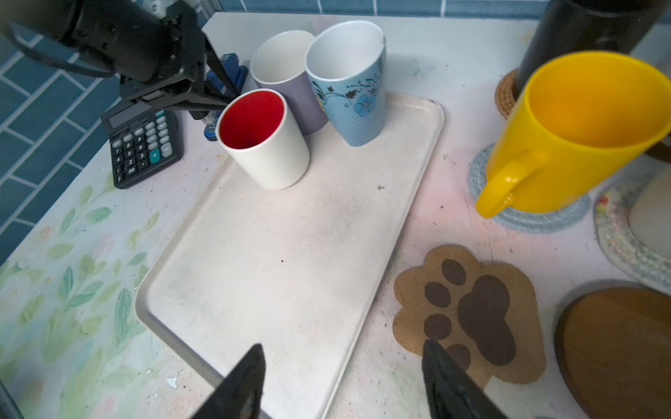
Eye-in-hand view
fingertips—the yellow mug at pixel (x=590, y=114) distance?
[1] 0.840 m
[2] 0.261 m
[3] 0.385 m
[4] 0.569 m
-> 2
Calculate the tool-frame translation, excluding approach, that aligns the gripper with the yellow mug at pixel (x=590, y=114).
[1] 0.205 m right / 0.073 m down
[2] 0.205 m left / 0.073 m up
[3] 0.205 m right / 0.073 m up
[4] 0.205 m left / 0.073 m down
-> 3
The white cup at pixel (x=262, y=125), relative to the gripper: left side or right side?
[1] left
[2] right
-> 1
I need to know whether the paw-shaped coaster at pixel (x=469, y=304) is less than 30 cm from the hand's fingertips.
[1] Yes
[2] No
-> 1
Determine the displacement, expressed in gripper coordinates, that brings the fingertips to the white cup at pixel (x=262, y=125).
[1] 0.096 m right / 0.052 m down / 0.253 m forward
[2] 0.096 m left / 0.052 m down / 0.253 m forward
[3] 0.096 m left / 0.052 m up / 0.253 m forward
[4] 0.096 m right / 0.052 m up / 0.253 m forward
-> 3
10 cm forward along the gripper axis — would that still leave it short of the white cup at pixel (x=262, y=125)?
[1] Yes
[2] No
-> 1
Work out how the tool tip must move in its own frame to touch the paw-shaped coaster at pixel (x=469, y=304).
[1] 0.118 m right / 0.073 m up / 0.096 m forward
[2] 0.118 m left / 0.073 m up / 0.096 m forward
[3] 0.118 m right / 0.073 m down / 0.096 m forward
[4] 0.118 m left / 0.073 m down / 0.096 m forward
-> 3
